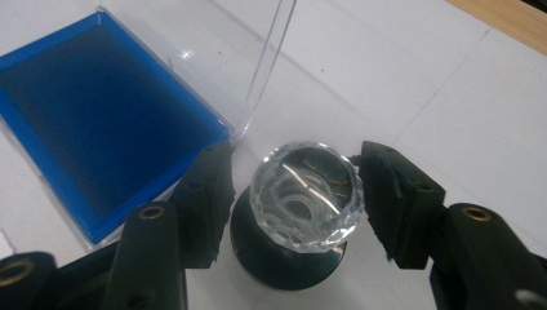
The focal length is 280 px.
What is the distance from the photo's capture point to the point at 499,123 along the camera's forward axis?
18.9 centimetres

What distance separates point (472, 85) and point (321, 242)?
0.631 ft

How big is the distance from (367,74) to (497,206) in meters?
0.115

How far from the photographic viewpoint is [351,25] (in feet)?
0.732

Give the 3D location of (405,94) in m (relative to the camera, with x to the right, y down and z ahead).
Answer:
(0.092, -0.042, 0.194)

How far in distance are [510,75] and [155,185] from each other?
259 millimetres

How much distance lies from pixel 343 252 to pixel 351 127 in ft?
0.256

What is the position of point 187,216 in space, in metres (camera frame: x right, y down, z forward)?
(-0.022, 0.016, 0.073)

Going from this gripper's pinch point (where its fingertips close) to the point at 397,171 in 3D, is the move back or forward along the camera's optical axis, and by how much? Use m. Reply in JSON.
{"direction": "back", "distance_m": 0.032}

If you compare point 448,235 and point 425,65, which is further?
point 425,65

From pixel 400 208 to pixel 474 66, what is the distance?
0.647 ft

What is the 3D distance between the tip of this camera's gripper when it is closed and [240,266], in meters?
0.060

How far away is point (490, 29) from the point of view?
23.3cm

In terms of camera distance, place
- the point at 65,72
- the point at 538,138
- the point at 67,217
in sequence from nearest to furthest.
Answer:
the point at 67,217 → the point at 65,72 → the point at 538,138

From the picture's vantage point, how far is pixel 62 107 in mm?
154

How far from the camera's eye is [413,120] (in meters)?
0.185

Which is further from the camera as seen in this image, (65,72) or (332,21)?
(332,21)

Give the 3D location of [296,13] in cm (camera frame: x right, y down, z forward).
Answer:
(1.9, -11.4, 22.5)

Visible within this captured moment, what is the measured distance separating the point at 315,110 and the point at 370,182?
9.6 centimetres

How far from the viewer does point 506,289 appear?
4.8 cm

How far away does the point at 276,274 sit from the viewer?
131 millimetres

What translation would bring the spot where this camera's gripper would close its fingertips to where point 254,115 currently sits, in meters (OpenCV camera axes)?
(-0.020, -0.031, 0.066)

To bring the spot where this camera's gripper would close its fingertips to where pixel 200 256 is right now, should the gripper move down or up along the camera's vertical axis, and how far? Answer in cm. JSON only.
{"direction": "down", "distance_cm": 2.1}

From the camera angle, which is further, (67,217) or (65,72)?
(65,72)

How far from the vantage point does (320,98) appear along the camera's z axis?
7.38 inches

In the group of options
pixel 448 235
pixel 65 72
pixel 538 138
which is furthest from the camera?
pixel 538 138

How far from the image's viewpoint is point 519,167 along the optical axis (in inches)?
6.89
